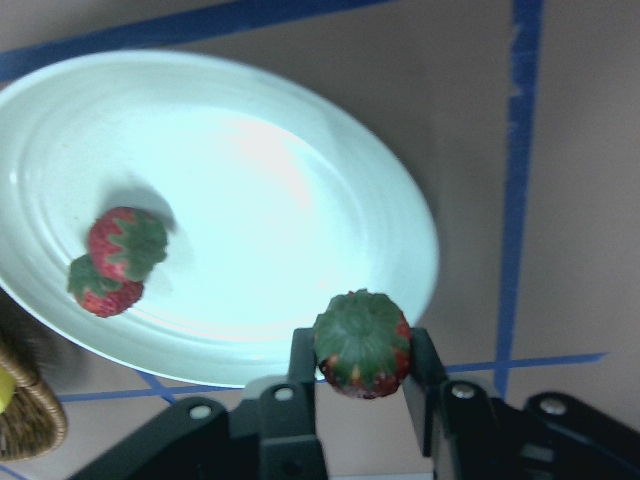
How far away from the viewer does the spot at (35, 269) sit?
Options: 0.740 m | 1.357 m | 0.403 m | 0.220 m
0.220 m

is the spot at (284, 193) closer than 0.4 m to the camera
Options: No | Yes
Yes

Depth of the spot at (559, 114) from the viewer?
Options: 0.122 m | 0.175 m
0.175 m

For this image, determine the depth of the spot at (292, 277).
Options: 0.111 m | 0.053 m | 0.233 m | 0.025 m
0.233 m

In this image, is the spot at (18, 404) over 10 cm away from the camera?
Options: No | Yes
Yes

